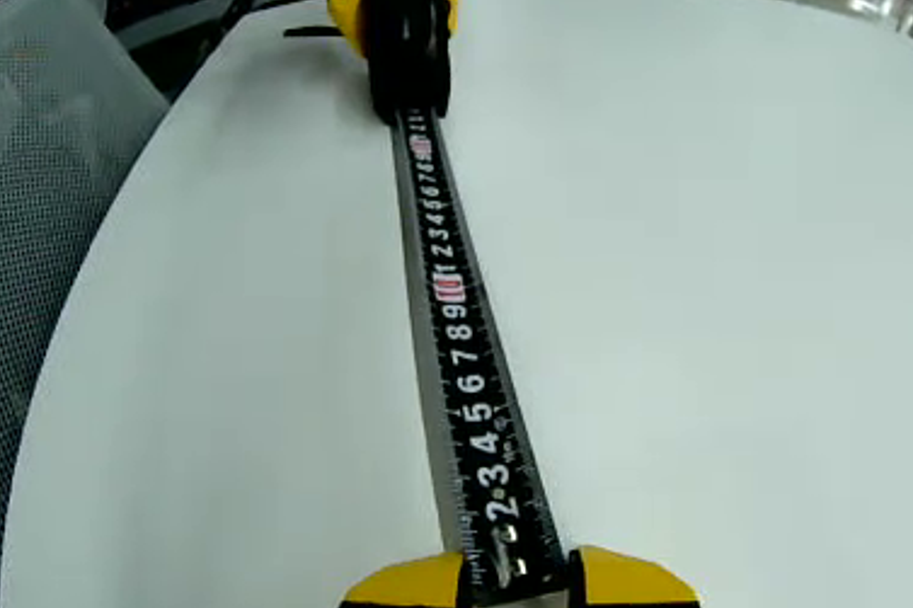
(1) What's the minimum gripper opening that fits around the black tape measure at x=507, y=538?
Solution: Around 2.6 cm.
